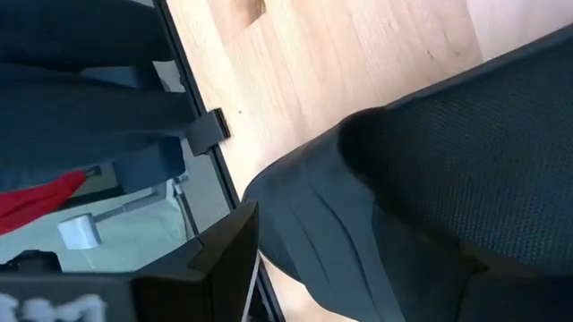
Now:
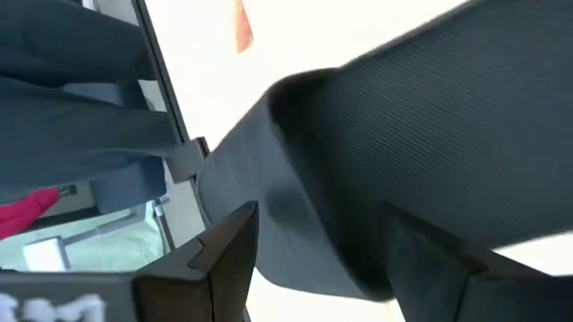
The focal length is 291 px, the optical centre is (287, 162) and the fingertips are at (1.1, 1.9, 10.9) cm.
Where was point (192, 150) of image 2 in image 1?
[208, 122]
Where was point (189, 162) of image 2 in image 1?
[206, 134]
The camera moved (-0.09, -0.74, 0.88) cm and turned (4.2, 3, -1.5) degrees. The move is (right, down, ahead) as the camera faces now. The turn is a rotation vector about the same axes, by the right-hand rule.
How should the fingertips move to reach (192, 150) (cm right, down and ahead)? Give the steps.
Match in image 1: (208, 122)
Lens distortion: small
Corrected for the turn = (208, 122) rotated by (-4.2, -3, 1.5) degrees = (193, 141)
Shift in y = 141 - 150 = -9 px, too small to triangulate
Estimated depth ≈ 23.8 cm
Right of the camera = (x - centre x) × depth / focal length = (192 - 287) × 23.8 / 291 = -7.8 cm
Down from the camera = (y - centre y) × depth / focal length = (150 - 162) × 23.8 / 291 = -1.0 cm
Offset = (right, down, depth) - fingertips = (-7.8, -1.0, 23.8) - (1.1, 1.9, 10.9) = (-8.9, -2.9, 12.9) cm
Would the fingertips close on that exact spot? no
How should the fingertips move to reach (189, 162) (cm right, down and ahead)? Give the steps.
Match in image 1: (206, 134)
Lens distortion: small
Corrected for the turn = (206, 134) rotated by (-4.2, -3, 1.5) degrees = (190, 153)
Shift in y = 153 - 162 = -9 px, too small to triangulate
Estimated depth ≈ 24.8 cm
Right of the camera = (x - centre x) × depth / focal length = (189 - 287) × 24.8 / 291 = -8.4 cm
Down from the camera = (y - centre y) × depth / focal length = (162 - 162) × 24.8 / 291 = 0.0 cm
Offset = (right, down, depth) - fingertips = (-8.4, 0.0, 24.8) - (1.1, 1.9, 10.9) = (-9.5, -1.9, 13.9) cm
Would the fingertips close on that exact spot? no
